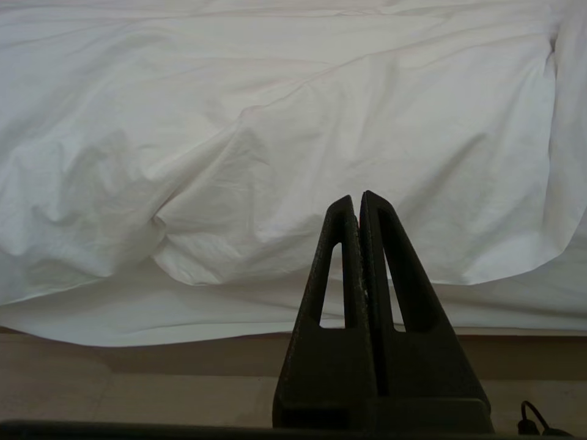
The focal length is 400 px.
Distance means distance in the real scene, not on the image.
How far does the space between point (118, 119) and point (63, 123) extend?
5.4cm

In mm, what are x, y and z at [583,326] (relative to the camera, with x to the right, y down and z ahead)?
(382, 140, 493)

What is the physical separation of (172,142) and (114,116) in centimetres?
7.0

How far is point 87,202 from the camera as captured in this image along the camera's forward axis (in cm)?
39.6

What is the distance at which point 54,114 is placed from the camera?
15.96 inches

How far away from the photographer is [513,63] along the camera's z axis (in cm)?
35.9

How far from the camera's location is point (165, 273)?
1.393 ft

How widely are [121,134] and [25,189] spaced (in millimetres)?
107

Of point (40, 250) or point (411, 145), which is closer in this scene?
point (411, 145)

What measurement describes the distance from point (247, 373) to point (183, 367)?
0.133 m

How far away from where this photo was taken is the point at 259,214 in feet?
1.180

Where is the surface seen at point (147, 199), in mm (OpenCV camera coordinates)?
(-132, -19, 375)

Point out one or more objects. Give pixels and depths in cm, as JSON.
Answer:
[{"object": "hanging duvet", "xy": [298, 159], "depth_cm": 36.0}]

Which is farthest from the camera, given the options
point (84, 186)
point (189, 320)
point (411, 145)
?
point (189, 320)

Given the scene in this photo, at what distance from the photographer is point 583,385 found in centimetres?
73.8

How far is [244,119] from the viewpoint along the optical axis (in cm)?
35.0

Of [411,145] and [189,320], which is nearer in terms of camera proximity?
[411,145]

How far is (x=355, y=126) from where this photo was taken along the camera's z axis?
352mm
